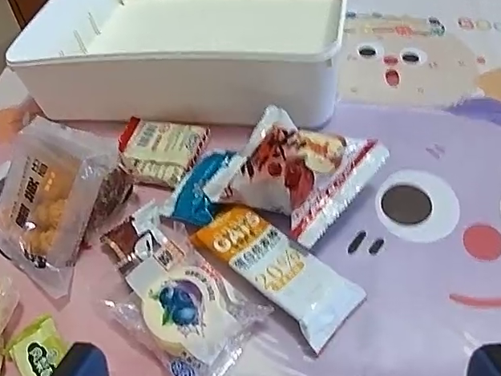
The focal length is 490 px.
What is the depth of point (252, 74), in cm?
36.6
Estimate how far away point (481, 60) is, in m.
0.462
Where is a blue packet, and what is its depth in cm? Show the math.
Location: (187, 204)
Endpoints: (184, 222), (207, 153)
Size in pixels = √((207 − 184)² + (222 − 153)²) = 73 px
Real size ≈ 5.7 cm
Distance = focal length × real size / size in pixels = 490 × 5.7 / 73 = 38.3 cm
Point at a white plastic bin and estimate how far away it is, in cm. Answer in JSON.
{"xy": [224, 27], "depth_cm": 51.9}
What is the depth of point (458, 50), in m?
0.474
